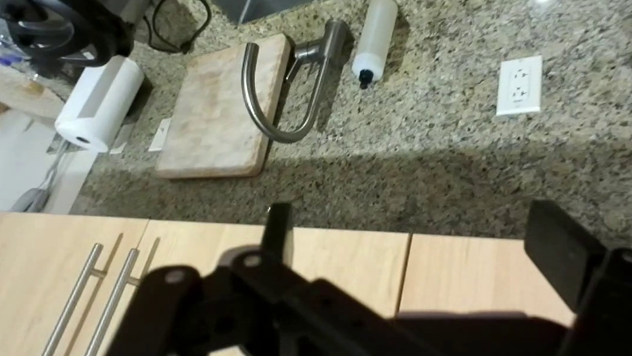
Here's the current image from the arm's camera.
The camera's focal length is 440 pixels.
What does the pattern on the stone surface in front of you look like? It is speckled with a mix of grey, beige and dark flecks.
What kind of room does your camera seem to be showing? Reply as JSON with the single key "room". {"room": "kitchen"}
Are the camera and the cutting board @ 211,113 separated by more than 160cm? nope
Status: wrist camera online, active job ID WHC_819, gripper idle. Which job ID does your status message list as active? WHC_819
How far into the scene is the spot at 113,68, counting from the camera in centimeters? 141.7
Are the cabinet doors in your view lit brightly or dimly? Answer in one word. Brightly
